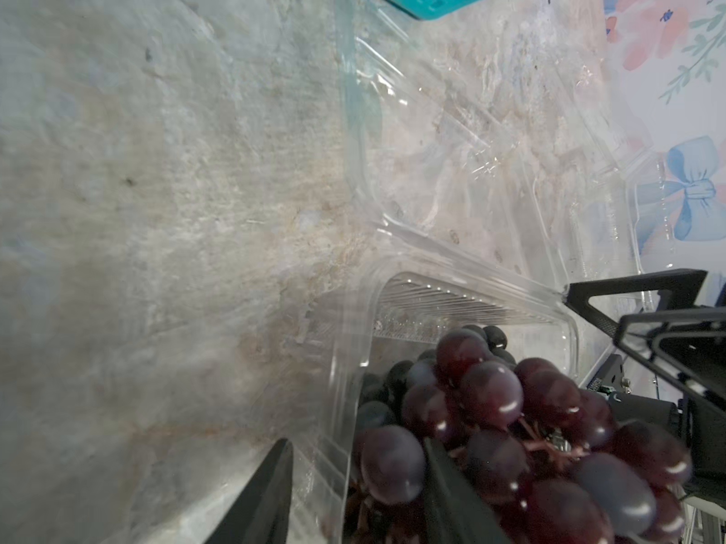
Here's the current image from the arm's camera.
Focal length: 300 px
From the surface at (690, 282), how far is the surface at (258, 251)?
Straight line: 240 millimeters.

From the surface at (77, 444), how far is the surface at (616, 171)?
Straight line: 616 millimeters.

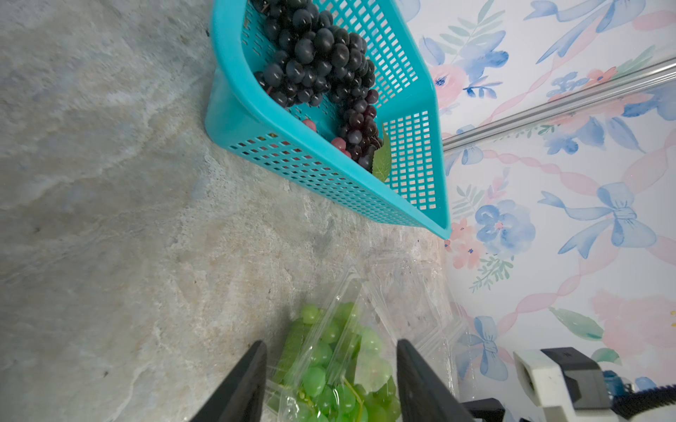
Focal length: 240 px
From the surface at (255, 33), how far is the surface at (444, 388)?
Straight line: 304 millimeters.

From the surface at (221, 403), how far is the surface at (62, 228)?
Straight line: 137 millimeters.

